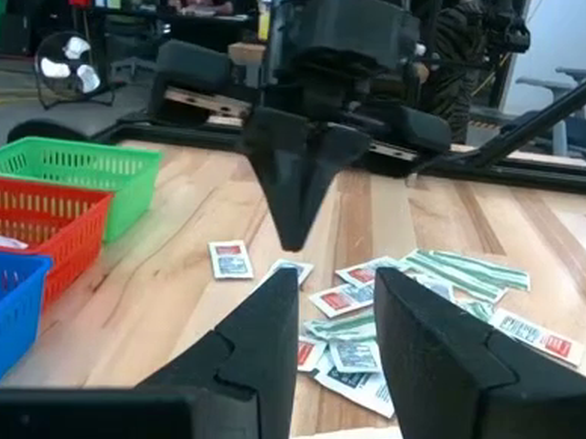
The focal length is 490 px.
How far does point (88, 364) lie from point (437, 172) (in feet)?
1.698

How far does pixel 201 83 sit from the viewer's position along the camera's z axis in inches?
10.73

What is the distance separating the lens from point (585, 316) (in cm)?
39.1

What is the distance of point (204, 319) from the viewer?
35.0 cm

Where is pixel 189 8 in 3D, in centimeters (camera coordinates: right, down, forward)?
(-74.1, -151.5, 346.2)

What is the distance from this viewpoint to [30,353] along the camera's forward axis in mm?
305

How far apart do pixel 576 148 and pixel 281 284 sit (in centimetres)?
249.8

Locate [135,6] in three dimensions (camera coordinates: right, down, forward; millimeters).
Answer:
(-1211, -1635, 3705)

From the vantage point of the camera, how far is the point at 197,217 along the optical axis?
498 mm

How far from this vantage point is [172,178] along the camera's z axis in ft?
1.932

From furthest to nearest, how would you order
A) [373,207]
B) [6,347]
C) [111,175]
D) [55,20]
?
1. [55,20]
2. [373,207]
3. [111,175]
4. [6,347]

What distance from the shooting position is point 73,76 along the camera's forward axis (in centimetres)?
354.2

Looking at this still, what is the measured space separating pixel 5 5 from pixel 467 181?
500.3 centimetres

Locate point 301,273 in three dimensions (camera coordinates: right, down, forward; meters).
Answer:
(0.007, 0.046, 0.414)

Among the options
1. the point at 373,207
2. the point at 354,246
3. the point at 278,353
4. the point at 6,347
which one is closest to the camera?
the point at 278,353

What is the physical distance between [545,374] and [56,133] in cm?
63.9

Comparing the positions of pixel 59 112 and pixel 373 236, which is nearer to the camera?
pixel 373 236

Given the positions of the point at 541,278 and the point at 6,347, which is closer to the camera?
the point at 6,347

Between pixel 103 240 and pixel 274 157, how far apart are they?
8.43 inches

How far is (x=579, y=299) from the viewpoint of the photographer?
1.353ft

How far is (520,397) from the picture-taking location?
0.055 m

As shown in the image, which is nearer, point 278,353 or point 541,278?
point 278,353

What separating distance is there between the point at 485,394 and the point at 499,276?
411 mm
